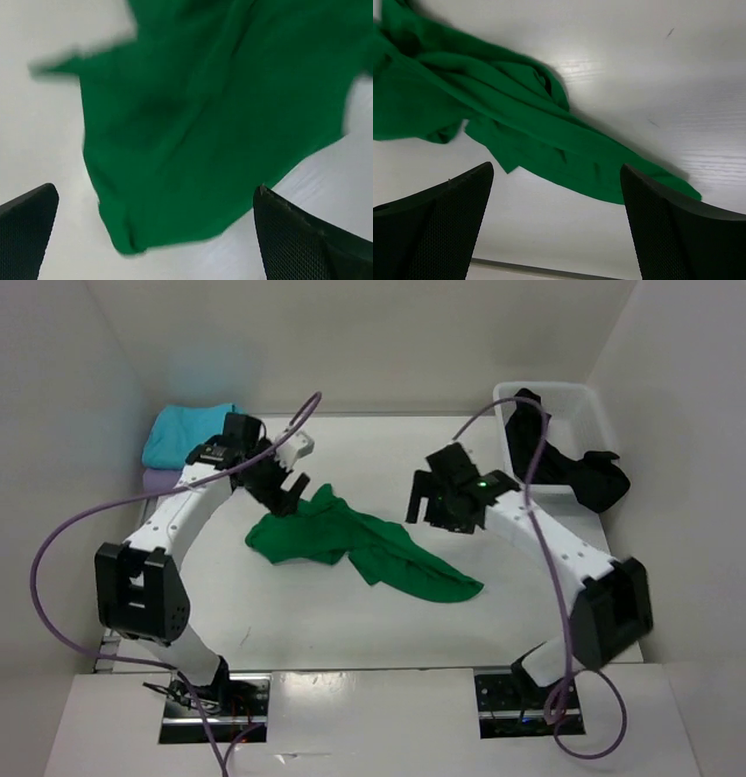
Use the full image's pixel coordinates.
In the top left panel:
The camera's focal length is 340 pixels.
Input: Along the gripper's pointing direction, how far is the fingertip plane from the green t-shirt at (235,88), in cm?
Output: 13.1 cm
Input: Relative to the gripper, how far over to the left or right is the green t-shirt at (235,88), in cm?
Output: 6.1 cm to the right
